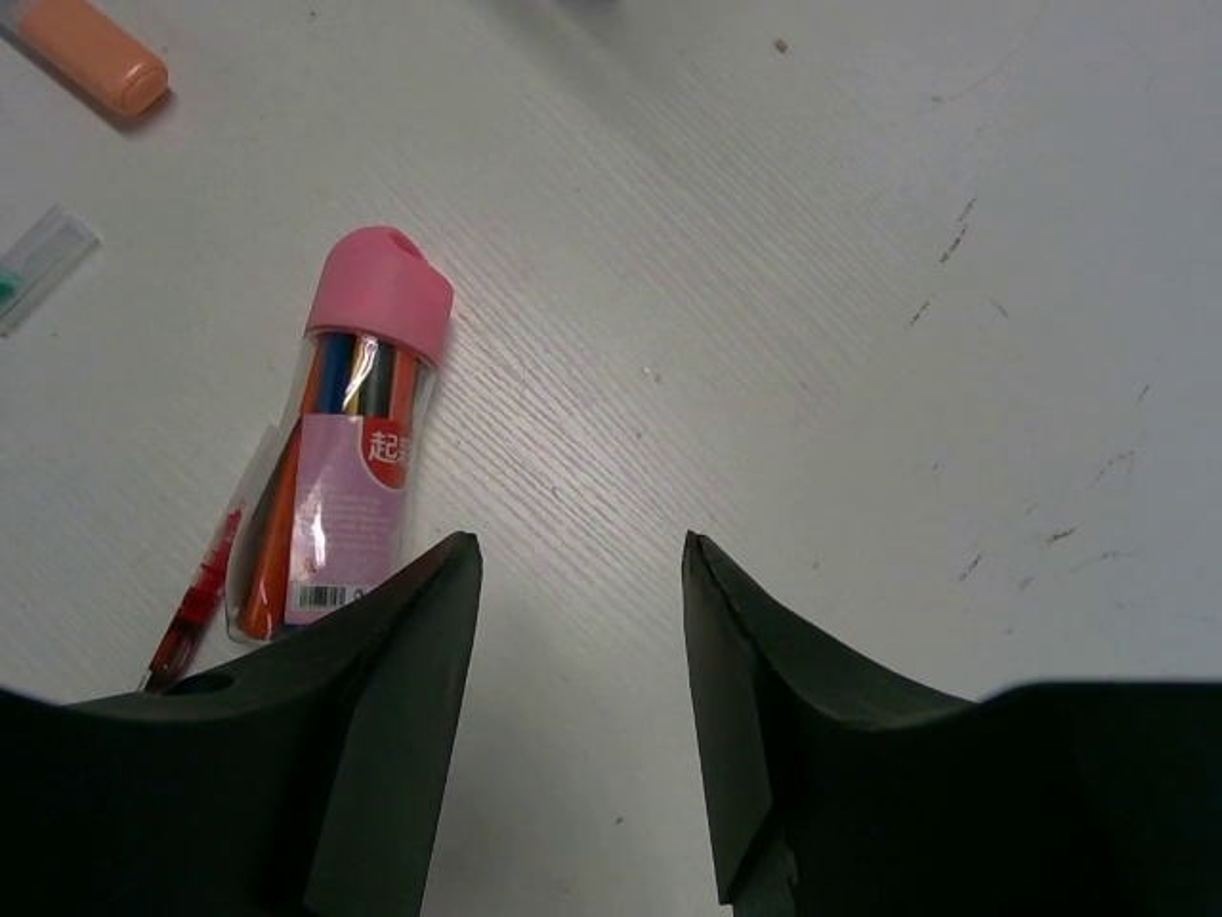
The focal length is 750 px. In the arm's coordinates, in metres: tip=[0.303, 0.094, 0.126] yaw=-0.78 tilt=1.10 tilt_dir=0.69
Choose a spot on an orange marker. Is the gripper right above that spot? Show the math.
Orange marker: at (69, 33)
Spot straight below the gripper: (530, 582)
Offset right in the picture ≈ -0.157 m
Offset up in the picture ≈ 0.173 m
Picture right, in the arm's axes = (cos(yaw), sin(yaw)) = (cos(-0.78), sin(-0.78)) = (0.711, -0.703)
Picture up, in the arm's axes = (-sin(yaw), cos(yaw)) = (0.703, 0.711)
Move = offset right * picture right + offset up * picture up = -0.157 * (0.711, -0.703) + 0.173 * (0.703, 0.711) = (0.010, 0.233) m
Goal = tip + move = (0.303, 0.094) + (0.010, 0.233) = (0.313, 0.327) m
Length of the move = sqrt(0.010^2 + 0.233^2) = 0.233 m
Lined up (within 0.02 m)? 0.233 >= 0.02, so no
